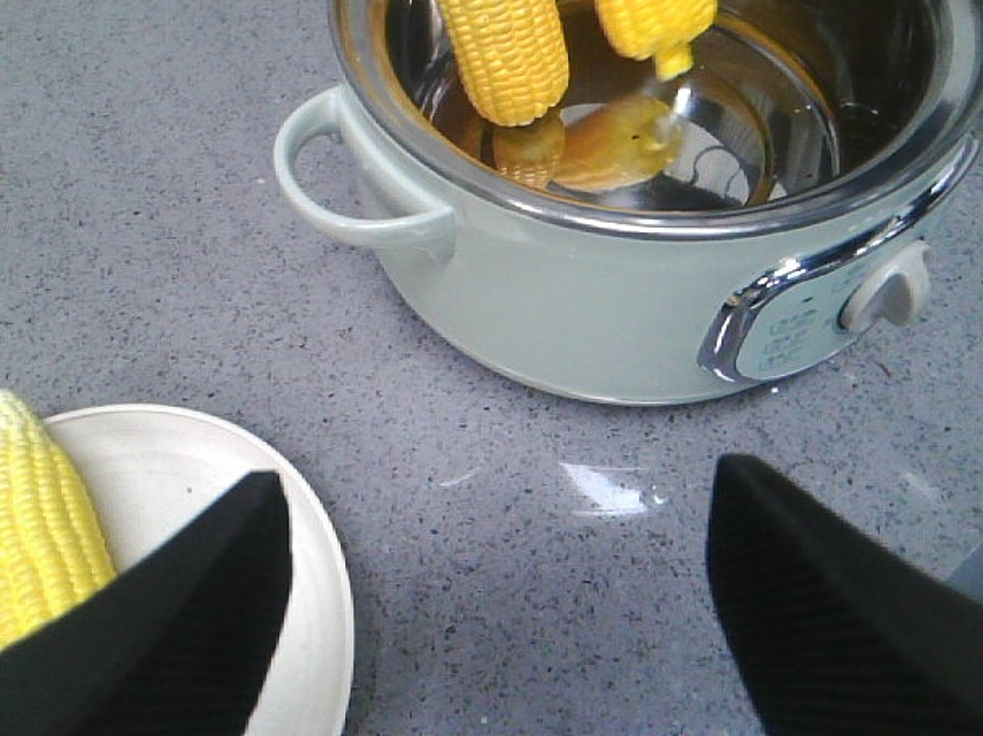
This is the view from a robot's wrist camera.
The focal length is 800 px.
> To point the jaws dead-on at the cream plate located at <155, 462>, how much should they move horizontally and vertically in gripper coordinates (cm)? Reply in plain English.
Aligning the claw with the cream plate located at <155, 462> in gripper coordinates takes 13.8 centimeters to the left and 10.5 centimeters down.
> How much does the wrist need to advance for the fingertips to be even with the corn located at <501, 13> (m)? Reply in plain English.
The remaining forward travel before the fingers are even with the corn located at <501, 13> is 0.237 meters.
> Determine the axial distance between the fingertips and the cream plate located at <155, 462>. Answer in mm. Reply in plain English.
To be level with the cream plate located at <155, 462>, the gripper must still advance 187 millimeters.
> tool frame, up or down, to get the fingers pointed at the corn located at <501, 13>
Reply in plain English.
In the gripper's frame, the vertical direction toward the corn located at <501, 13> is up.
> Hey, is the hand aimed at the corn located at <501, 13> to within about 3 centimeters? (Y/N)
N
